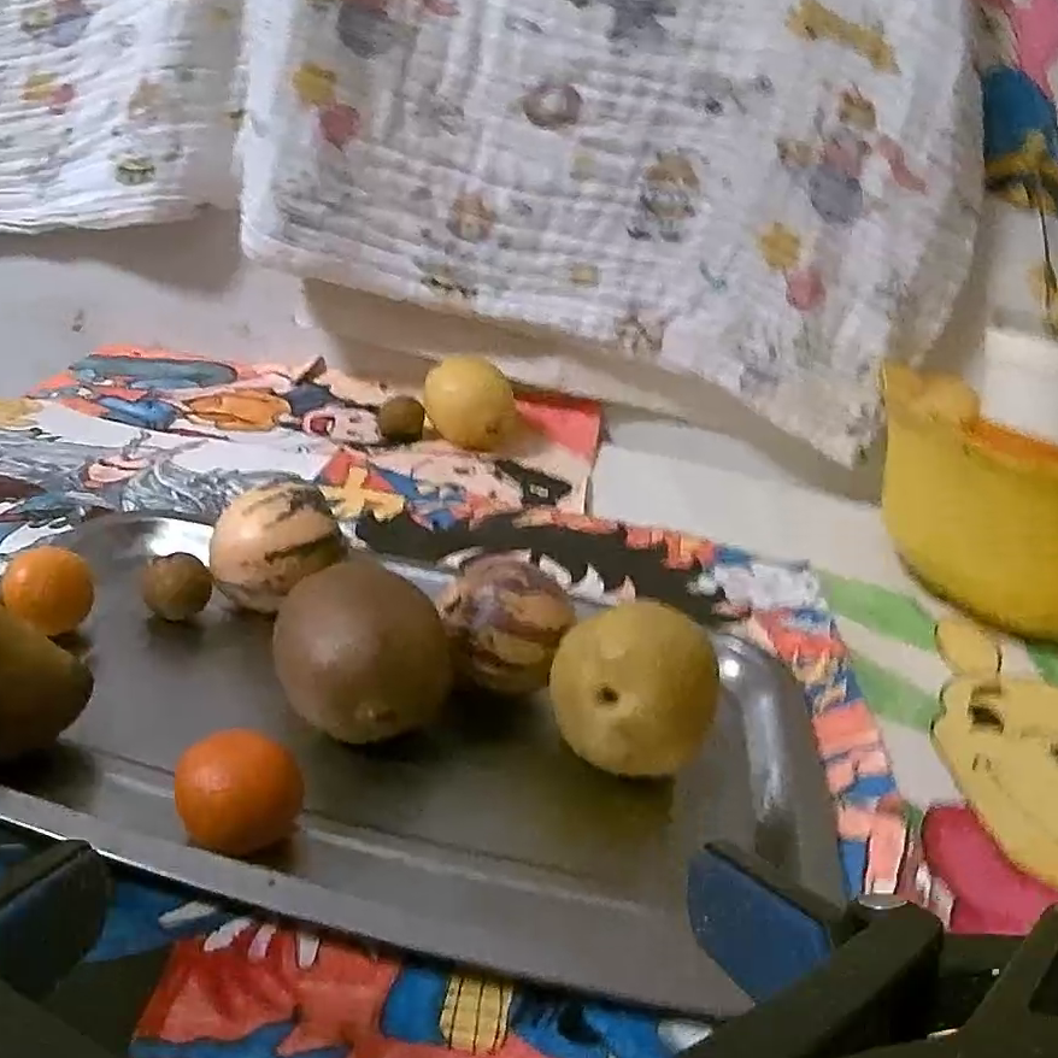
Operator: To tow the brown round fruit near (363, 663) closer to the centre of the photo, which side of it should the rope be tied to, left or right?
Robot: Right.
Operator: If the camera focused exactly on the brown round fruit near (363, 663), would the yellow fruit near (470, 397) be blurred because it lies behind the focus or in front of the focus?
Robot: Behind the focus.
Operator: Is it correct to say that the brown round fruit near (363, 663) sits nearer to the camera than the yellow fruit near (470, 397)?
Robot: Yes.
